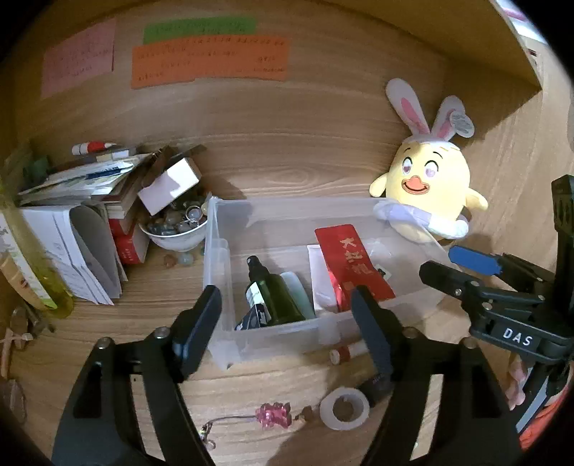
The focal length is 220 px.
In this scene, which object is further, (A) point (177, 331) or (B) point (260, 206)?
(B) point (260, 206)

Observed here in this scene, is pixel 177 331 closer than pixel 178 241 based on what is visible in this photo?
Yes

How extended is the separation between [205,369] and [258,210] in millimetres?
183

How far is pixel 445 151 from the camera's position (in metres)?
0.258

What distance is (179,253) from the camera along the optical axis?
10.28 inches

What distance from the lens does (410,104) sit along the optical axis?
0.276 m

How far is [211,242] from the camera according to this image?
0.610 feet

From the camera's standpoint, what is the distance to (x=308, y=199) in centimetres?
26.3

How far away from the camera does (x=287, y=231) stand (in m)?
0.289

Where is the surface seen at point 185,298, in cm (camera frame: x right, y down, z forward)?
(-11.4, 7.6, 22.2)

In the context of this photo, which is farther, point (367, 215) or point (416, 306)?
point (367, 215)

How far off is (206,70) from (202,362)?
33.1 centimetres

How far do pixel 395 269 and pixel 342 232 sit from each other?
10.2 centimetres

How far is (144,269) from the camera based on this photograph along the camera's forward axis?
0.242m

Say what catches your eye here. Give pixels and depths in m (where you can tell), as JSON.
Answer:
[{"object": "green bottle", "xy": [276, 298], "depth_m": 0.184}, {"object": "clear bin", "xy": [222, 258]}, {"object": "red packet", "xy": [350, 265], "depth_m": 0.243}]

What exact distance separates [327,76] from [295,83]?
0.050 meters

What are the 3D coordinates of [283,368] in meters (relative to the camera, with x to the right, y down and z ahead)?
(-0.002, 0.126, 0.176)

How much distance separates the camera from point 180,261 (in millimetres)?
260
